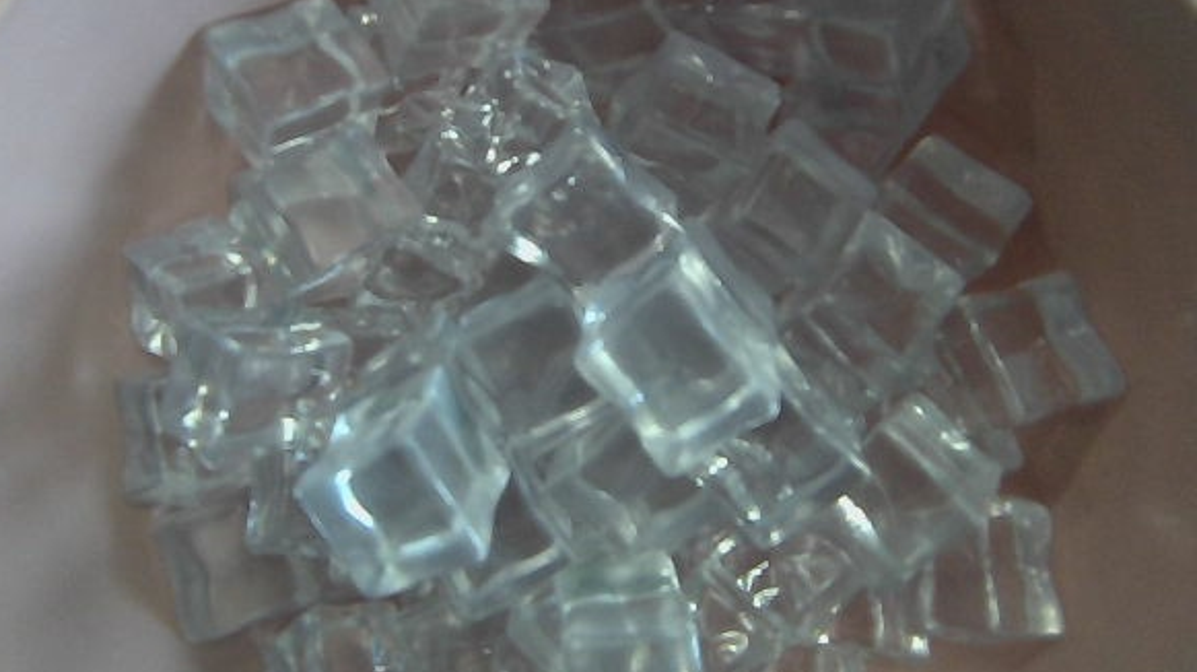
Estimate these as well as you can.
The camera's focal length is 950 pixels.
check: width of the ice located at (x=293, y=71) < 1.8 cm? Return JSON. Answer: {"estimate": false}
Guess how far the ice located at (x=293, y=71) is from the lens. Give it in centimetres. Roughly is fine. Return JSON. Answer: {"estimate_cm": 16}
